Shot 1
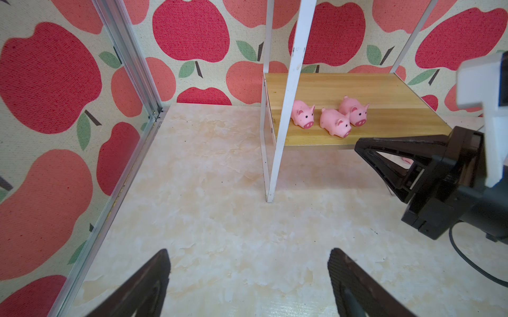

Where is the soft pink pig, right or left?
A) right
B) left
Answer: A
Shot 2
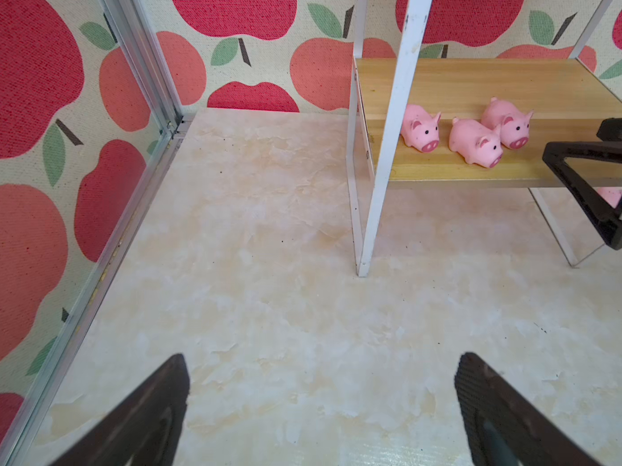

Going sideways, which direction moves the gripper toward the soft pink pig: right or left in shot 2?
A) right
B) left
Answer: A
